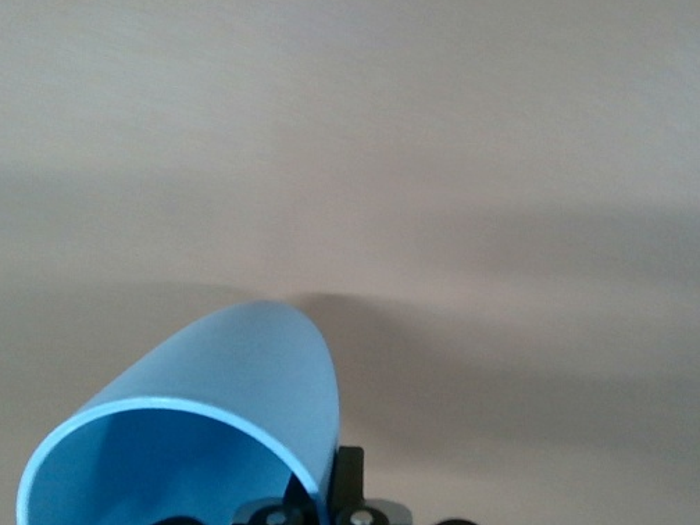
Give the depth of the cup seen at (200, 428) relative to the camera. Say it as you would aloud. Twenty-one centimetres.
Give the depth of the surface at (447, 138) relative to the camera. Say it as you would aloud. Twenty-four centimetres.
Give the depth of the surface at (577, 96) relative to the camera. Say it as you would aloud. Twenty-three centimetres.
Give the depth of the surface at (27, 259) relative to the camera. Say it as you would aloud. Twenty-seven centimetres.
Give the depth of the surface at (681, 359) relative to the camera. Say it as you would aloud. Twenty-four centimetres.
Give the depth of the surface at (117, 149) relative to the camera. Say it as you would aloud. Twenty-five centimetres.
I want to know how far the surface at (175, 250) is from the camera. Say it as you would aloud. Twenty-six centimetres.
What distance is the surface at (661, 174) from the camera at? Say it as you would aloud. Twenty-three centimetres.
